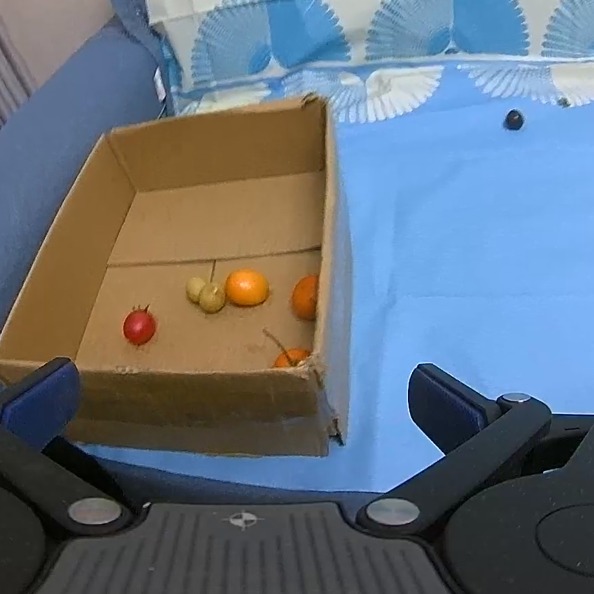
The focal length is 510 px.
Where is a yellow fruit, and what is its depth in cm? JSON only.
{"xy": [247, 288], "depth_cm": 48.2}
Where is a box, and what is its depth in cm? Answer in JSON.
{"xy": [168, 203], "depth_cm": 64.7}
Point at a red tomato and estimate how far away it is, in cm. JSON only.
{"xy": [139, 328], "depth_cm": 48.7}
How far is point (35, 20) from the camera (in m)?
1.071
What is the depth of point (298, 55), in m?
0.795
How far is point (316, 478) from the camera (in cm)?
38.5
